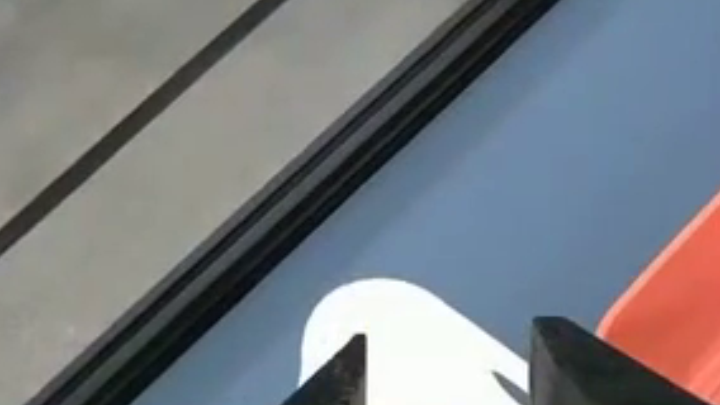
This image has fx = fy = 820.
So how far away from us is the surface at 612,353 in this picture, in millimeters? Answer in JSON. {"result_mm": 90}
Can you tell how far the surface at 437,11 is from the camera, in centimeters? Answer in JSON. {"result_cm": 158.5}
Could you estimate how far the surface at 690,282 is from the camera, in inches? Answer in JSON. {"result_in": 8.8}
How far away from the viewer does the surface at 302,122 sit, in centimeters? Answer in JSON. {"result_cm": 153.3}
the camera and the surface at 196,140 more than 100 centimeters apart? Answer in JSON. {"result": true}
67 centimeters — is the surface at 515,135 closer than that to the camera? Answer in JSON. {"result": true}
